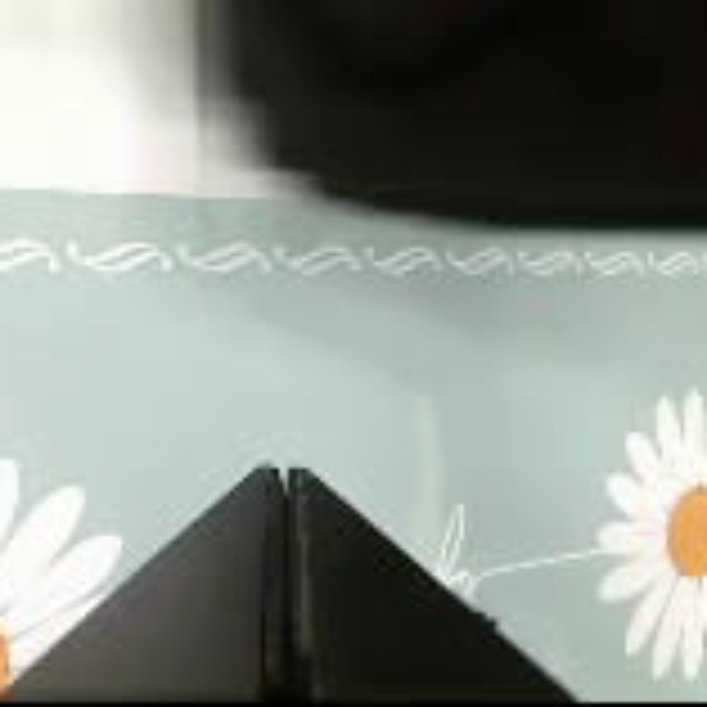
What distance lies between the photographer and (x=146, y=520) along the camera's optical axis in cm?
32.7

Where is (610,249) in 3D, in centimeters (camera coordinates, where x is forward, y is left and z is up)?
(44.0, -10.3, 4.2)

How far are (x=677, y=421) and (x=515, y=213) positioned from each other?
0.125m

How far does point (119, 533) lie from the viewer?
322mm

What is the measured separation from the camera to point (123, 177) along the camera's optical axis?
32.0 centimetres

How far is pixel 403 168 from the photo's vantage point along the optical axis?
1.245 feet

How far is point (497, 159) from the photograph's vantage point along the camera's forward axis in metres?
0.402

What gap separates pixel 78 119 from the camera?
31.1 cm

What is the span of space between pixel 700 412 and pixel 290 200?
222 mm

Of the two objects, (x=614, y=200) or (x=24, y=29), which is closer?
(x=24, y=29)

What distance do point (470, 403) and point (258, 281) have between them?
0.099 m

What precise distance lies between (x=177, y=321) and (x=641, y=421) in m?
0.215

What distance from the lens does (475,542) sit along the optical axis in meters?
0.403

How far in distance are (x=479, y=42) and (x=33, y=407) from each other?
21.0 centimetres

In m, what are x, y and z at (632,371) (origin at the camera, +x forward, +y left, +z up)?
(0.450, -0.114, -0.007)

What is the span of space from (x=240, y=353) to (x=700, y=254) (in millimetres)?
229

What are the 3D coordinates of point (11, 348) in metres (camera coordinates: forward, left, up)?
(0.302, 0.097, 0.001)

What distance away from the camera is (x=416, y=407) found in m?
0.386

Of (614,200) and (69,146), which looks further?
(614,200)

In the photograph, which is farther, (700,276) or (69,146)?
(700,276)

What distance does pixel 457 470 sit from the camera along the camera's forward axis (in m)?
0.397
